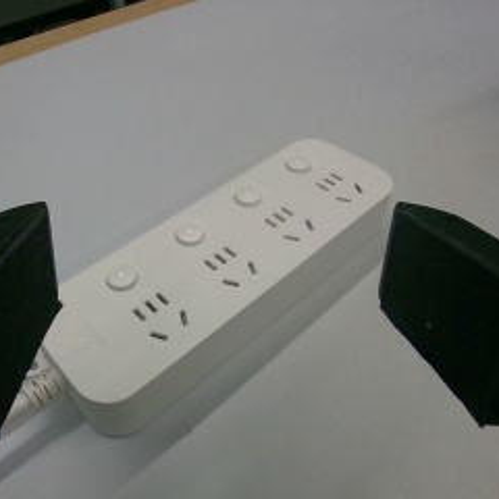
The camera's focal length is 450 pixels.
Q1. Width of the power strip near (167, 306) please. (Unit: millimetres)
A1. 74 mm.

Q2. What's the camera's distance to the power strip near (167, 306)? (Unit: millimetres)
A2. 201 mm.

